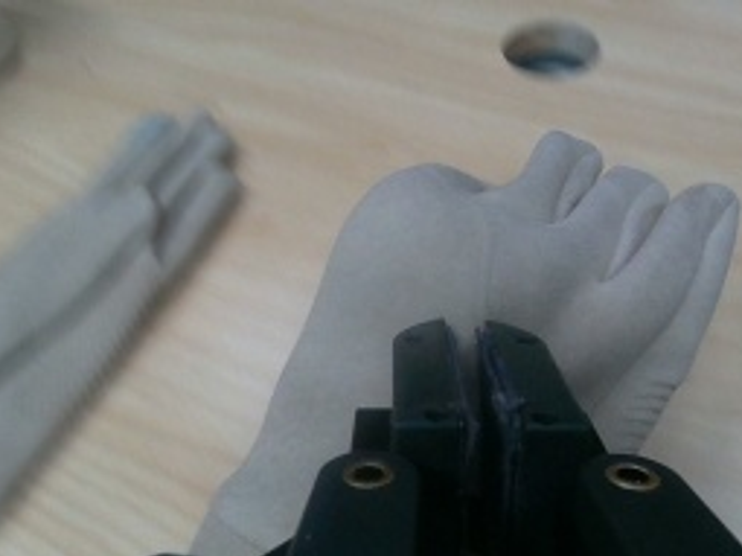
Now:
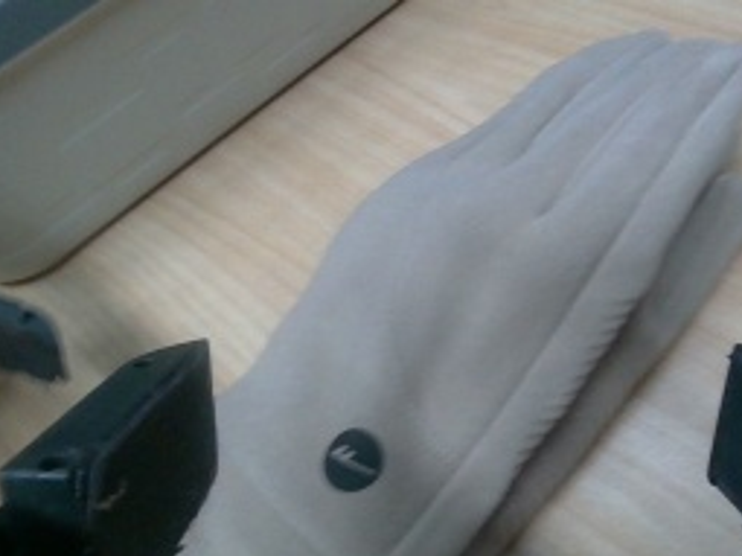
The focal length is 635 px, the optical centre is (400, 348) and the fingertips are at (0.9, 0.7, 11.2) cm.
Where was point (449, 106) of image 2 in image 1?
[44, 154]
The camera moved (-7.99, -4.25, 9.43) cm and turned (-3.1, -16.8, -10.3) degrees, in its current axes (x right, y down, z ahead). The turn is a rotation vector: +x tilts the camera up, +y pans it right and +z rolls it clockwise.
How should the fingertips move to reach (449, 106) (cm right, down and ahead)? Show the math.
In image 1: (44, 154)
Lens distortion: small
Without the rotation = (44, 154) rotated by (3.1, 16.8, 10.3) degrees = (293, 97)
Disparity in x = 293 - 449 = -156 px
Pixels from centre = 293 - 400 = -107 px
Depth = (focal length * move right - pixels from centre * move ahead) / disparity = (635 * (-7.99) - (-107) * 9.43) / (-156) = (-5073.65 - (-1009.01)) / (-156) = -4064.64 / (-156) = 26.1 cm
Right of the camera = (x - centre x) * depth / focal length = (449 - 400) * 26.1 / 635 = 2.0 cm
Down from the camera = (y - centre y) * depth / focal length = (106 - 348) * 26.1 / 635 = -9.9 cm
Offset = (right, down, depth) - fingertips = (2.0, -9.9, 26.1) - (0.9, 0.7, 11.2) = (1.1, -10.6, 14.9) cm
Between the fingers? no
